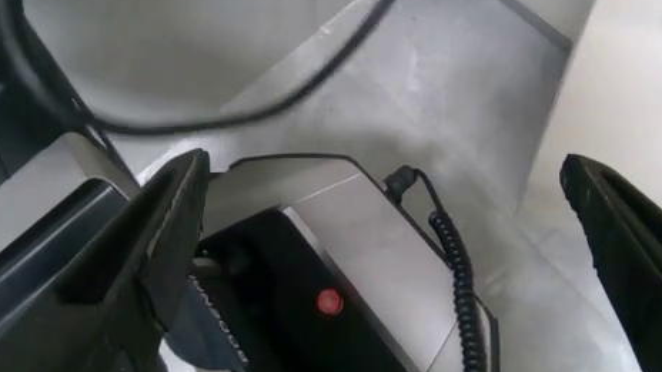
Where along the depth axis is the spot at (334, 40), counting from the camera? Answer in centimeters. About 88.2 cm from the camera.
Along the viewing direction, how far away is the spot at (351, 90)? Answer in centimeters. Maybe 85.1 cm.
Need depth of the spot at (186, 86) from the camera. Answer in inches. Its depth is about 31.8 in.
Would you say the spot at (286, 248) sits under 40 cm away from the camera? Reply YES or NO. NO.
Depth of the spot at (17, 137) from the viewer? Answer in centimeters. It's about 45.4 cm away.
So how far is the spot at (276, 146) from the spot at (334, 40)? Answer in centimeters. Estimated: 22.9 cm.
